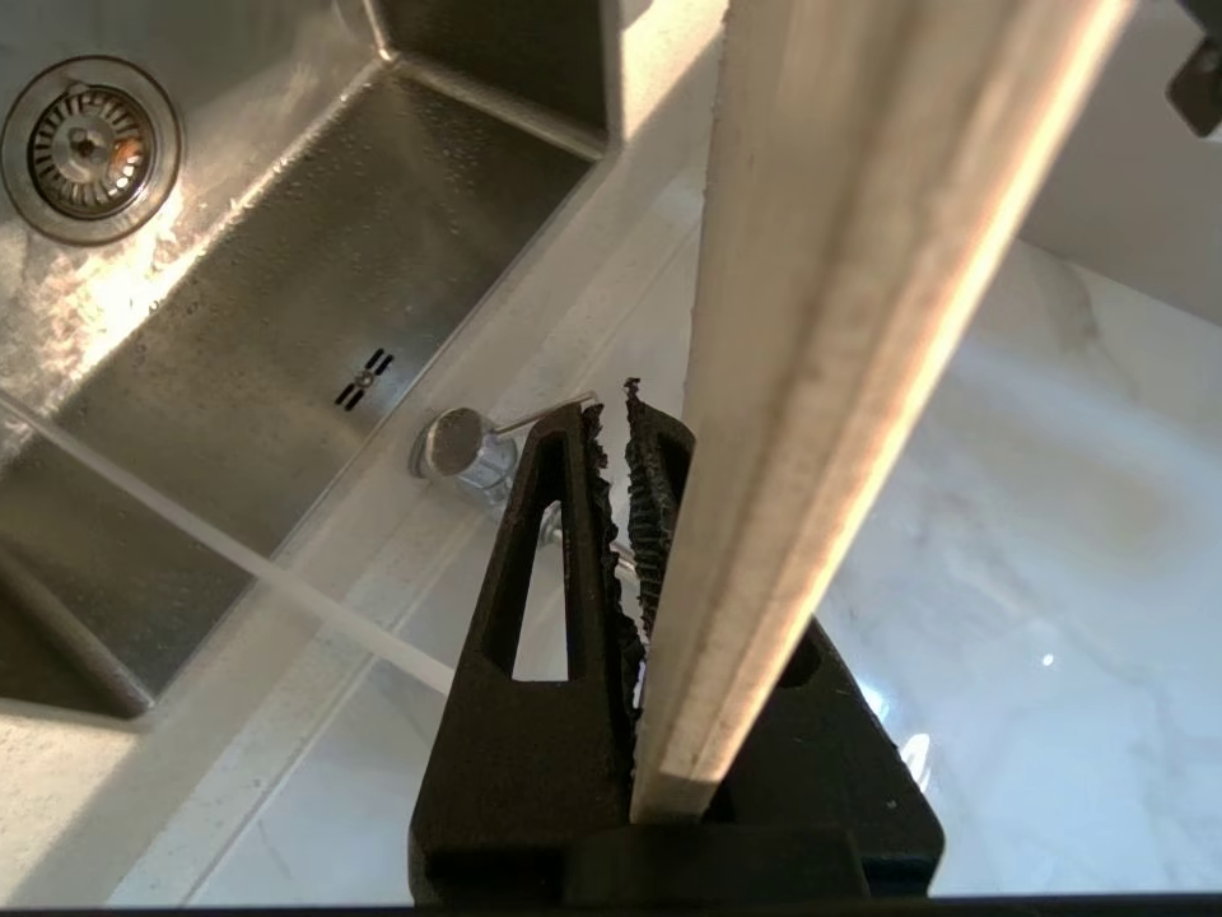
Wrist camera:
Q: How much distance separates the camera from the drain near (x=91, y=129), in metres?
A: Relative to the camera, the drain near (x=91, y=129) sits at a depth of 0.463 metres.
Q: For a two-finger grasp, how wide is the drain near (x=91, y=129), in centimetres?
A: To grasp the drain near (x=91, y=129), the gripper must open about 10.6 centimetres.
